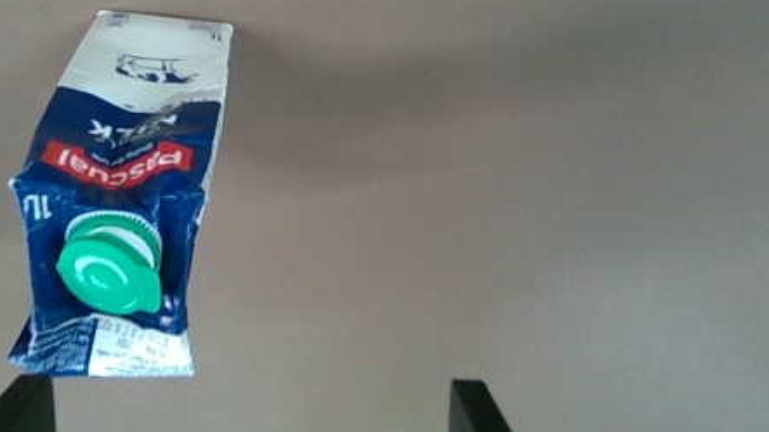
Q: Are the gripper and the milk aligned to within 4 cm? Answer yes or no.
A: no
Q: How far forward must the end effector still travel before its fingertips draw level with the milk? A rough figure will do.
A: 6 cm
